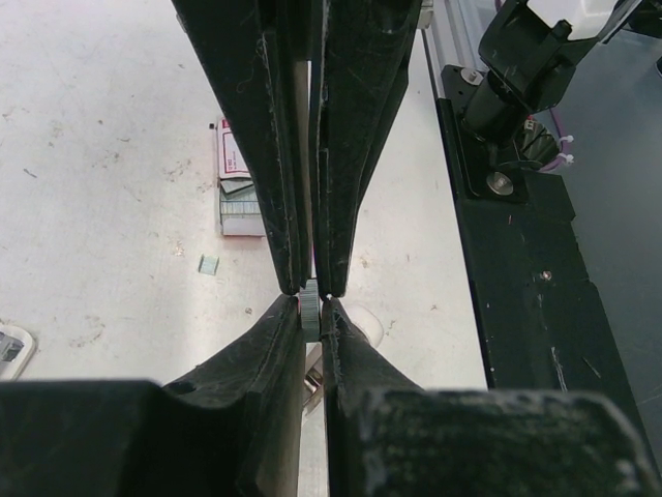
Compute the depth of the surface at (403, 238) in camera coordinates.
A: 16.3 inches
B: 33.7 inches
A
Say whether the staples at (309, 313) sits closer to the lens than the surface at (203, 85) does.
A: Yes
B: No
A
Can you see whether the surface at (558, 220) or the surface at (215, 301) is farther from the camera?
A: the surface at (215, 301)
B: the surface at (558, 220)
B
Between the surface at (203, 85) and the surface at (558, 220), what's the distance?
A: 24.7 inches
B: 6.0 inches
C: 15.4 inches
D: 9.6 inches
C
